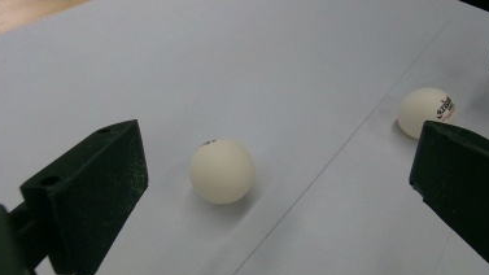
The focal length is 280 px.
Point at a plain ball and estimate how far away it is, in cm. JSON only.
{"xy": [222, 171], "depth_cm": 16.0}
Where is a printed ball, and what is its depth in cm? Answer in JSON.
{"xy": [427, 112], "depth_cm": 20.4}
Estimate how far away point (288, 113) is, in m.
0.233
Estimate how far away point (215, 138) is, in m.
0.212
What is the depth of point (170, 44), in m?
0.268
